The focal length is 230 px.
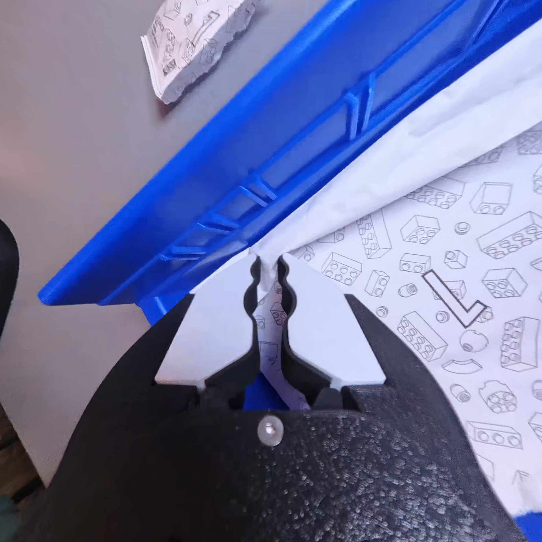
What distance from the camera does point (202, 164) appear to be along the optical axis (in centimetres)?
6.9

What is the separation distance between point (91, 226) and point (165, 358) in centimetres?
20.6

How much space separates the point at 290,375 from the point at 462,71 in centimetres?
15.3

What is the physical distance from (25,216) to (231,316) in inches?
11.33

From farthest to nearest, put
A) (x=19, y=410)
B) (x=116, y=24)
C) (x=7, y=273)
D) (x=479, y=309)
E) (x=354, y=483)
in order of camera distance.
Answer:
(x=19, y=410)
(x=7, y=273)
(x=116, y=24)
(x=479, y=309)
(x=354, y=483)

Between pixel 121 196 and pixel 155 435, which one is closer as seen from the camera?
pixel 155 435

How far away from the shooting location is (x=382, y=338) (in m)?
0.08

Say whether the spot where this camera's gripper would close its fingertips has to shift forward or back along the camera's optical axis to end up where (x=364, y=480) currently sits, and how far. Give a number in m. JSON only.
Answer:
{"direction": "back", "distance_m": 0.102}

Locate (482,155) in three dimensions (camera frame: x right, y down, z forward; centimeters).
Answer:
(10.9, -5.9, 11.7)

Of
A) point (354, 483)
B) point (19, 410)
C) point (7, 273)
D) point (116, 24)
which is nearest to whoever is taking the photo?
point (354, 483)

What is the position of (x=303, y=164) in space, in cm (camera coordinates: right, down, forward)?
(1.4, -4.7, 9.9)

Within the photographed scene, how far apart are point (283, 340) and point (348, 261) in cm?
8.9

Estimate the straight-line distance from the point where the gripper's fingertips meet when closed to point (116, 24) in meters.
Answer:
0.23

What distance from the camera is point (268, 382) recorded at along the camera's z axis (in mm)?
167

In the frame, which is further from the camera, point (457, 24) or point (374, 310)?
point (374, 310)

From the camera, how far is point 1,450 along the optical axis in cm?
62.2

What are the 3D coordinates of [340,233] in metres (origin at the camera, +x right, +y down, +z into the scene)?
(0.043, -0.023, 0.140)

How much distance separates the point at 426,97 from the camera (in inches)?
4.30

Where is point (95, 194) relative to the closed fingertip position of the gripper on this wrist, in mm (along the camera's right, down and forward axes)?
(-158, -61, 61)

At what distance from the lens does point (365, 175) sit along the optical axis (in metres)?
0.11

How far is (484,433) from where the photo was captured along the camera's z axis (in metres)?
0.13

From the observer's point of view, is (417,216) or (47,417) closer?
(417,216)

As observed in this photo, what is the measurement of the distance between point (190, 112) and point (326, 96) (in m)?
0.14

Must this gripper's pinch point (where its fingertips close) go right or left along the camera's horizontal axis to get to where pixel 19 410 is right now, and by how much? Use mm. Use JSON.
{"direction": "left", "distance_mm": 288}

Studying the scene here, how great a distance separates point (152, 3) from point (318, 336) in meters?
0.27

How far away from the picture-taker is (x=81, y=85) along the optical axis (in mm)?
198

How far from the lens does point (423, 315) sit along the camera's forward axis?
0.455 feet
